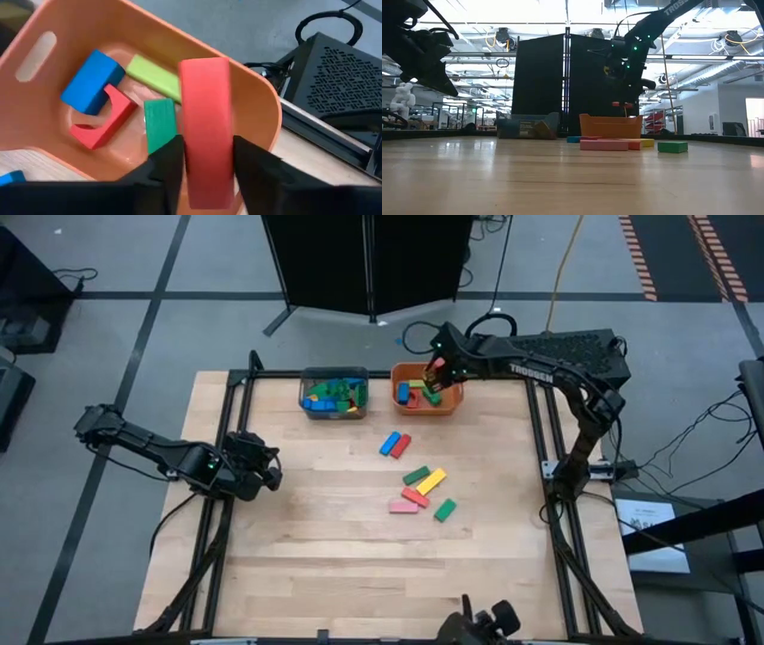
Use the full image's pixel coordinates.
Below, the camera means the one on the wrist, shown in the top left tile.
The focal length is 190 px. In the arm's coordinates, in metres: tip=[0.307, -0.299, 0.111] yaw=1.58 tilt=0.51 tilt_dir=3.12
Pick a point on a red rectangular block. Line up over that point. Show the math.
Red rectangular block: pixel (205, 125)
Going straight down, the gripper lands at: (209, 141)
Offset right in the image ≈ -0.004 m
Offset up in the image ≈ 0.008 m
Image right, in the arm's axes = (cos(yaw), sin(yaw)) = (cos(1.58), sin(1.58)) = (-0.009, 1.000)
Image up, in the arm's axes = (-sin(yaw), cos(yaw)) = (-1.000, -0.009)
Move = offset right · image right + offset up · image up = -0.004 · (-0.009, 1.000) + 0.008 · (-1.000, -0.009) = (-0.008, -0.004) m
New position = tip + move = (0.307, -0.299) + (-0.008, -0.004) = (0.299, -0.303) m
Length of the move = √((-0.008)² + (-0.004)²) = 0.009 m
Lined up already (within 0.02 m)? 0.009 < 0.02, so yes
